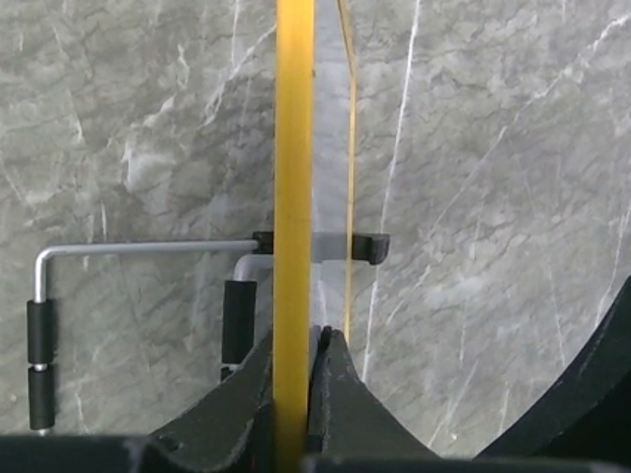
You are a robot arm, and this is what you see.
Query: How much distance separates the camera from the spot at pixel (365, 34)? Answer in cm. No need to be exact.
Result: Looks like 32 cm.
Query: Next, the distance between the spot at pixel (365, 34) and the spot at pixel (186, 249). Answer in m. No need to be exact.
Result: It comes to 0.15 m.
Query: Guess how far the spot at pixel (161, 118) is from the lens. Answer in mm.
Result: 271 mm.
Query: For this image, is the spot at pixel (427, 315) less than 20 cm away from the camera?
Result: No.
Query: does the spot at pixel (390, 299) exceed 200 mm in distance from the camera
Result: Yes.
